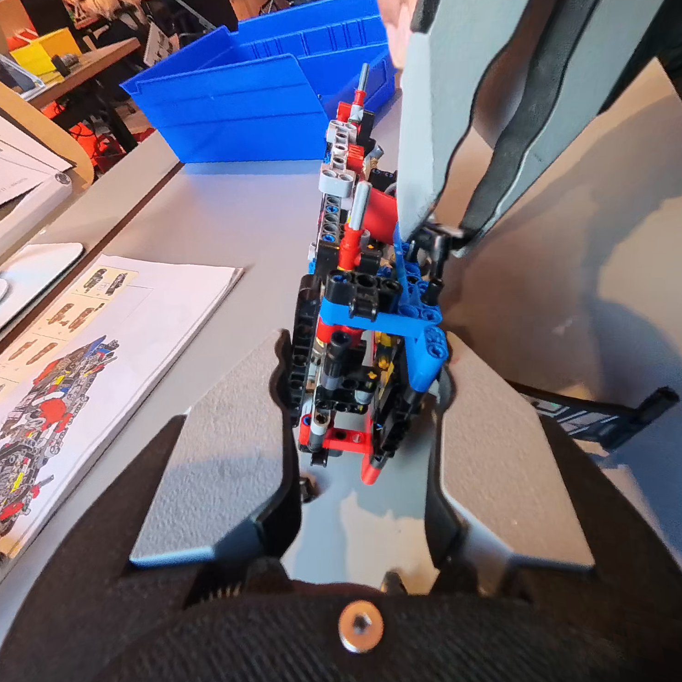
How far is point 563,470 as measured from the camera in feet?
0.236

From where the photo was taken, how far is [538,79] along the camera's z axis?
0.129 metres

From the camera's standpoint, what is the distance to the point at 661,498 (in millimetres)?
139

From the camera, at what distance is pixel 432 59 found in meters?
0.114

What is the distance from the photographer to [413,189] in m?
0.141

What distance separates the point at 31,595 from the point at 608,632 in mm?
86

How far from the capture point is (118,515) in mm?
69

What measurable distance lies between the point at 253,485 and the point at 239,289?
27.1cm

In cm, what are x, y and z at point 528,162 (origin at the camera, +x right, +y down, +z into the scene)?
(6.7, -6.3, 13.3)

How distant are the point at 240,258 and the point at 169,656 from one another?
0.340m

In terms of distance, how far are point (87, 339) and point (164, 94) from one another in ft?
1.075

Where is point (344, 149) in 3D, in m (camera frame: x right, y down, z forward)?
(0.003, -0.096, 0.196)

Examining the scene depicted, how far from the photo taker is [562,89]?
0.122 m

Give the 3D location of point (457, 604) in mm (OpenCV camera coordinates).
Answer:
(16, 37, 48)

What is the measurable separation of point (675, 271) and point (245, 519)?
0.881ft

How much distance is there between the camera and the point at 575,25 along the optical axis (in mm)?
115

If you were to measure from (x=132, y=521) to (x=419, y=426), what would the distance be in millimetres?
150

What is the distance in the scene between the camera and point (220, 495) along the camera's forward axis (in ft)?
0.235
